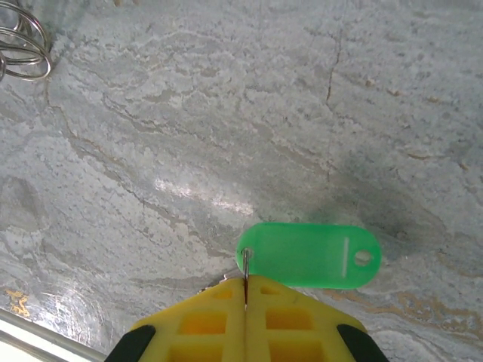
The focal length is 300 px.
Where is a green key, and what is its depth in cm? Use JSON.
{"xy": [307, 256], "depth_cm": 9.8}
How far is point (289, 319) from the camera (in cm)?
7.2
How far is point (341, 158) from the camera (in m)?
0.096
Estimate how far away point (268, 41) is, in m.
0.093
